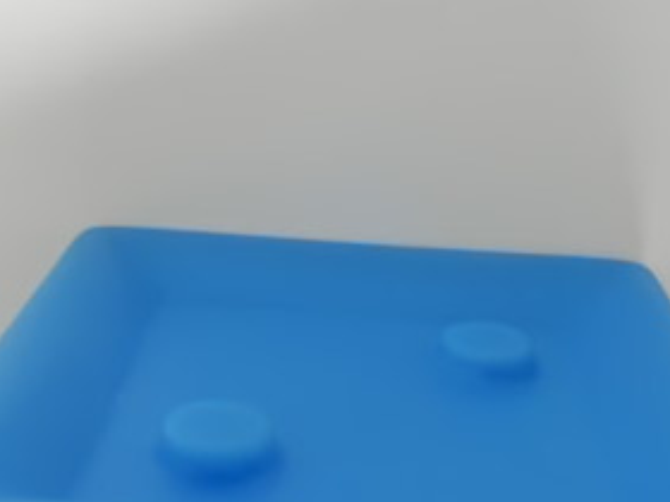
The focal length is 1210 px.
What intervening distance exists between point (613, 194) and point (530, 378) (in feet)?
0.097

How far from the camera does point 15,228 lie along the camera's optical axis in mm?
114

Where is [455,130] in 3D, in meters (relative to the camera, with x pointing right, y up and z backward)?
(0.011, 0.011, -0.109)

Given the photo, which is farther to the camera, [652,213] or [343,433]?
[652,213]

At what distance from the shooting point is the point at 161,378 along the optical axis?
0.086m

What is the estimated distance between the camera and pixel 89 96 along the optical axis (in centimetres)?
10.9

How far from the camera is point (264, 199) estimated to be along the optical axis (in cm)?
11.2

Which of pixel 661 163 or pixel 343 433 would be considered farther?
pixel 661 163

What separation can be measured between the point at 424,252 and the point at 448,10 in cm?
2.2

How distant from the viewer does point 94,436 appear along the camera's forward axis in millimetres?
79

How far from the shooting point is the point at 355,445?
0.256 feet

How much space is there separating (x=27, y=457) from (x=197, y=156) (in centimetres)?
4.2

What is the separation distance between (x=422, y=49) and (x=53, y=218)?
38 millimetres

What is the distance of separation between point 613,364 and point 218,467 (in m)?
0.033

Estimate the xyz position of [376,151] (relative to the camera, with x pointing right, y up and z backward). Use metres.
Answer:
(0.004, 0.009, -0.110)

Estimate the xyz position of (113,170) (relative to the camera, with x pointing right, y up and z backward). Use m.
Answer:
(-0.020, 0.007, -0.112)

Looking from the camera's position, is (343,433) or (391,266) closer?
(343,433)

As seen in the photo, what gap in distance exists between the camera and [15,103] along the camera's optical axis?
110mm

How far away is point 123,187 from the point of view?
11.2 cm

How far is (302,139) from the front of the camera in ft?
0.361
